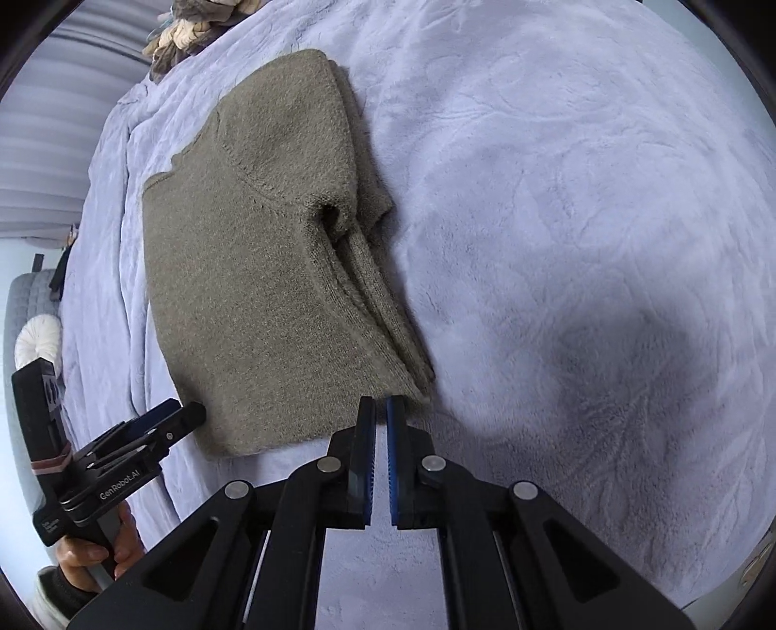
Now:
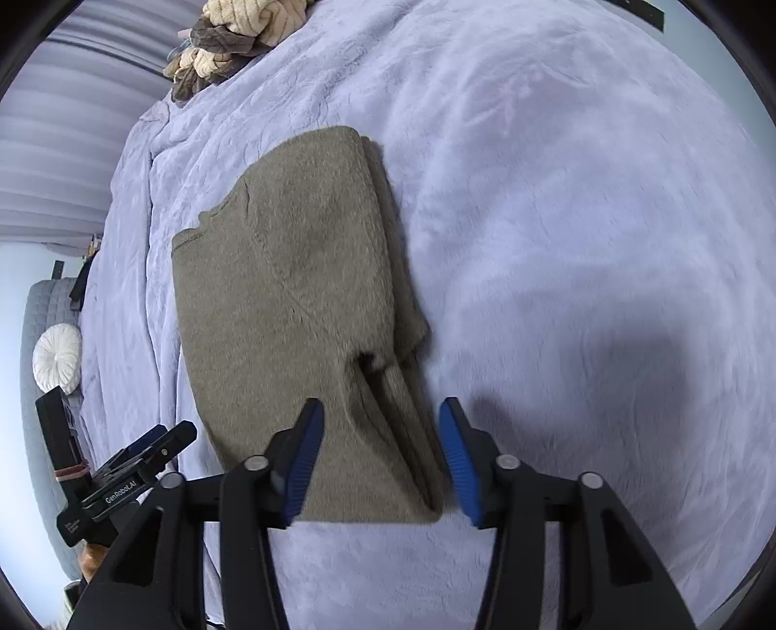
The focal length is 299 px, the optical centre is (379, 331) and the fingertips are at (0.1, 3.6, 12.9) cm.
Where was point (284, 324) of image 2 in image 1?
[244, 217]
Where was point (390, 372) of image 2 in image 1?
[353, 239]
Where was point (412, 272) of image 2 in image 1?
[375, 154]
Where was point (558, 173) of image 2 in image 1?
[511, 58]
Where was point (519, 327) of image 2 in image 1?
[487, 178]
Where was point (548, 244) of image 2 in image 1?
[508, 108]
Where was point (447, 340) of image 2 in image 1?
[412, 210]
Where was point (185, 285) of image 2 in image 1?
[153, 216]
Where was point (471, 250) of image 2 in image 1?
[432, 124]
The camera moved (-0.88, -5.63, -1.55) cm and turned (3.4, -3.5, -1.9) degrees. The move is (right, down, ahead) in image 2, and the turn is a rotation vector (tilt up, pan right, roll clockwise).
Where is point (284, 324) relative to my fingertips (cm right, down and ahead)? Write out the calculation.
Match in image 1: (244, 217)
Lens distortion: too large to triangulate
Depth by eye ≈ 17.9 cm
Right of the camera ≈ -5.9 cm
Down from the camera ≈ -0.4 cm
From the fingertips = (right, down, depth) - fingertips = (-5.9, -0.4, 17.9) - (0.1, 3.6, 12.9) = (-6.0, -4.0, 5.0) cm
Between the fingers? no
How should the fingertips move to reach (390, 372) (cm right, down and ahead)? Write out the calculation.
Match in image 1: (353, 239)
Lens distortion: small
Without the rotation = (353, 239) rotated by (-3.4, 3.5, 1.9) degrees = (374, 258)
Shift in y = 258 - 372 = -114 px
Pixels from centre = 258 - 331 = -73 px
Depth = (focal length * move down - pixels from centre * move ahead) / shift = (299 * (-5.63) - (-73) * (-1.55)) / (-114) = (-1683.37 - 113.15) / (-114) = -1796.52 / (-114) = 15.8 cm
Right of the camera = (x - centre x) * depth / focal length = (390 - 379) * 15.8 / 299 = 0.6 cm
Down from the camera = (y - centre y) * depth / focal length = (372 - 331) * 15.8 / 299 = 2.2 cm
From the fingertips = (right, down, depth) - fingertips = (0.6, 2.2, 15.8) - (0.1, 3.6, 12.9) = (0.5, -1.4, 2.9) cm
Between the fingers? no
